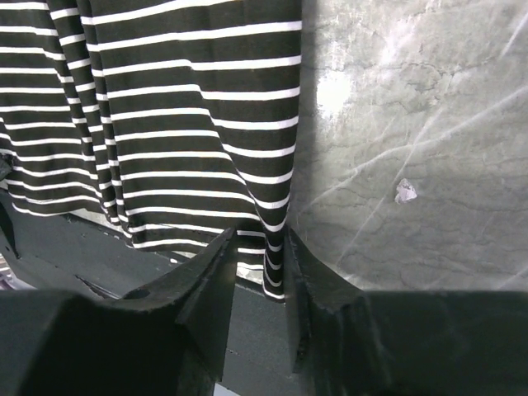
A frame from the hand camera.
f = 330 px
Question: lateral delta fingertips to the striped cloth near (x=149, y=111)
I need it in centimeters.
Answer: 4.7 cm to the left.

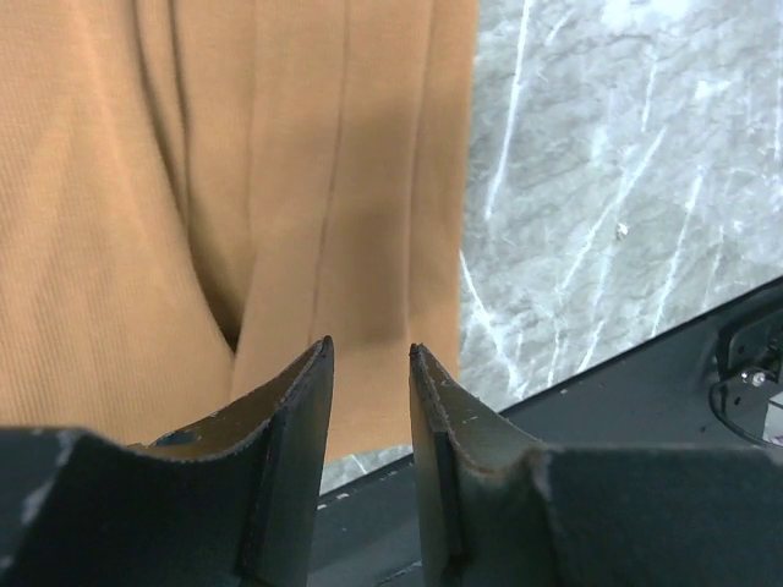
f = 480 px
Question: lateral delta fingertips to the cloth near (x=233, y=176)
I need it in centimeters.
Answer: 5.1 cm to the left.

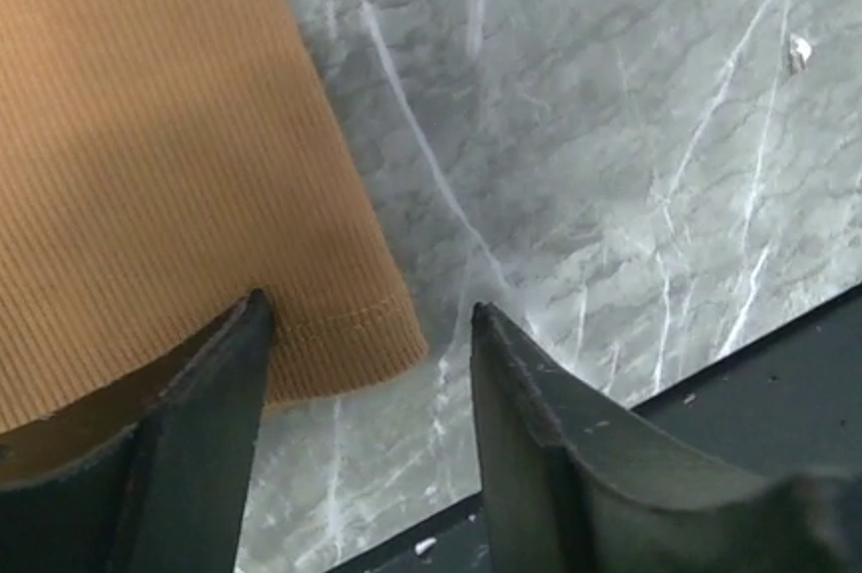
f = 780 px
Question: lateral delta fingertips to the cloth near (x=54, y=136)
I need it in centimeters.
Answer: 5.1 cm to the left.

